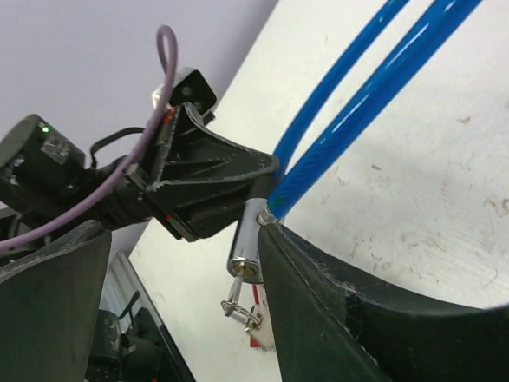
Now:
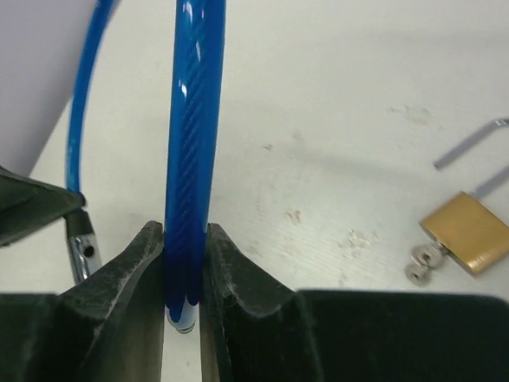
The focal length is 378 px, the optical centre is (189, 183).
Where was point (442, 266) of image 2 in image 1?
out of view
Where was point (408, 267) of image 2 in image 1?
out of view
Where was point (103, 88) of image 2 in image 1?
[266, 69]
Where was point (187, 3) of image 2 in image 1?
moved
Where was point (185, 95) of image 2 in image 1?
moved
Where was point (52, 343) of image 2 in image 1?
on the gripper
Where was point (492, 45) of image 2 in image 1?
out of view
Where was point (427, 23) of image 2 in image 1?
out of view
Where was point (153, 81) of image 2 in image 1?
[321, 56]
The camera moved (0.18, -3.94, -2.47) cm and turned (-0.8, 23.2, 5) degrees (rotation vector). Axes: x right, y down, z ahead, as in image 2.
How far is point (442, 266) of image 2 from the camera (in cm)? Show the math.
In image 1: out of view, so can't triangulate
Depth ~ 32.4 cm
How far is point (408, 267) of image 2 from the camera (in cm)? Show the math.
In image 1: out of view, so can't triangulate
Depth ~ 33.7 cm
